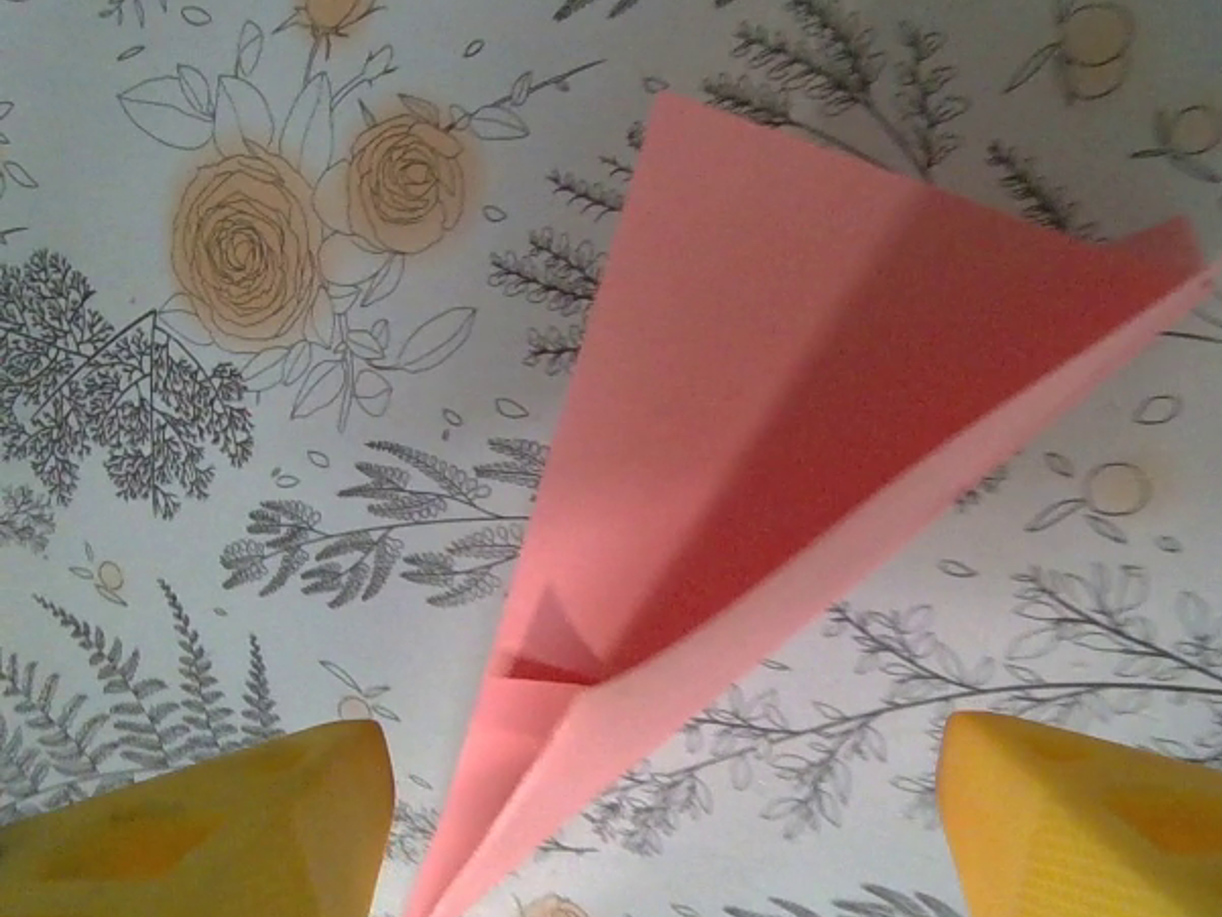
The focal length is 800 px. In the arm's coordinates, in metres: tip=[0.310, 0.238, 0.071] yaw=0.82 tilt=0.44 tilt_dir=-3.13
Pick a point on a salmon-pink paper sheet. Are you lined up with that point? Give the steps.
Salmon-pink paper sheet: at (828, 338)
Spot straight below the gripper: (754, 616)
Error right in the image ≈ 0.012 m
Error up in the image ≈ 0.050 m
Image right, in the arm's axes = (cos(yaw), sin(yaw)) = (cos(0.82), sin(0.82)) = (0.682, 0.731)
Image up, in the arm's axes = (-sin(yaw), cos(yaw)) = (-0.731, 0.682)
Move = error right * image right + error up * image up = 0.012 * (0.682, 0.731) + 0.050 * (-0.731, 0.682) = (-0.028, 0.043) m
Target = tip + move = (0.310, 0.238) + (-0.028, 0.043) = (0.282, 0.281) m
Distance to move = sqrt((-0.028)^2 + 0.043^2) = 0.051 m
Lined up (within 0.02 m)? 0.051 >= 0.02, so no
